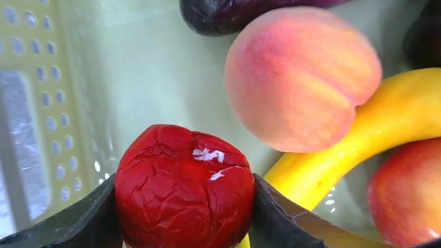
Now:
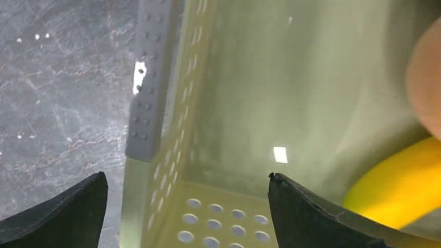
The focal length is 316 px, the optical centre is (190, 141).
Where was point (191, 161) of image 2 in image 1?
hidden
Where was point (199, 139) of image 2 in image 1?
hidden
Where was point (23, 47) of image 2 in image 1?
out of view
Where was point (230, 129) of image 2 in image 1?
hidden
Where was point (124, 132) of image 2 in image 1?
hidden
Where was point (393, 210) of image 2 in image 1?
hidden
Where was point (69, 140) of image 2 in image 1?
hidden
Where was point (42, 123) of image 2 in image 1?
out of view
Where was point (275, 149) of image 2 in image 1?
hidden
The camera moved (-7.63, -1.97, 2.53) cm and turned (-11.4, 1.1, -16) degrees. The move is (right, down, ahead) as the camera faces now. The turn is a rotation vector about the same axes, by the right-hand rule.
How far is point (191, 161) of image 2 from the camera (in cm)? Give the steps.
Same point in image 1: hidden, so can't triangulate
Depth by eye ≈ 21.8 cm
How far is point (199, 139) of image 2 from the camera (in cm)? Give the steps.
Same point in image 1: hidden, so can't triangulate
Depth by eye ≈ 21.1 cm
